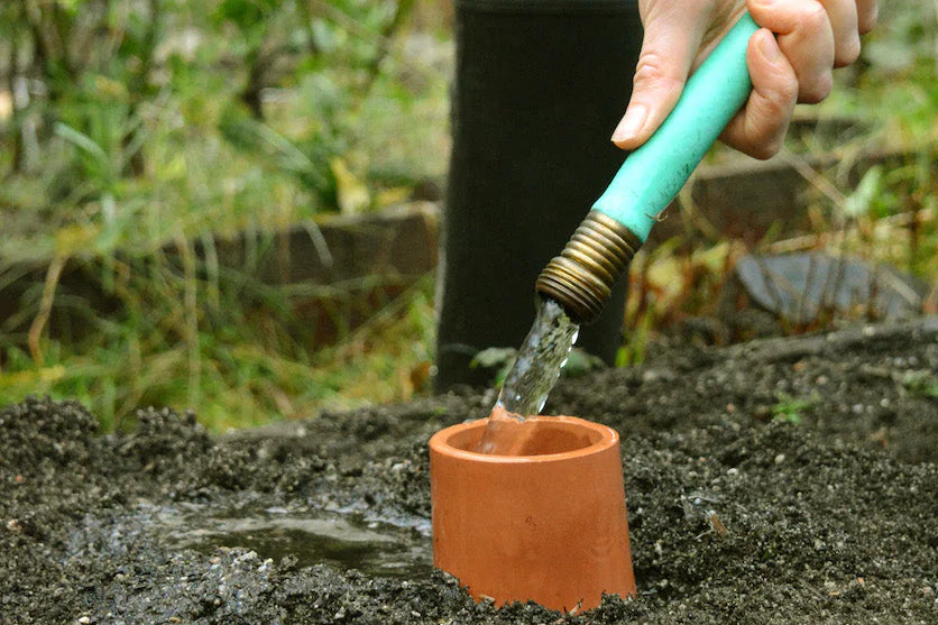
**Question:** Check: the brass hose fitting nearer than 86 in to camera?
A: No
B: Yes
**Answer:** B

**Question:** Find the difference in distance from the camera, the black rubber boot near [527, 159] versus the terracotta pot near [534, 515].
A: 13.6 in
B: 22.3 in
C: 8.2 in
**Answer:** A

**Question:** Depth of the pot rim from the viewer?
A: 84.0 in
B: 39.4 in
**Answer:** B

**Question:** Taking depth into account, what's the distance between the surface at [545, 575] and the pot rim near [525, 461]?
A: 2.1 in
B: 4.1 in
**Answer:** A

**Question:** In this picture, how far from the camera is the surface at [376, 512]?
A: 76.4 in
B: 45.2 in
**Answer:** B

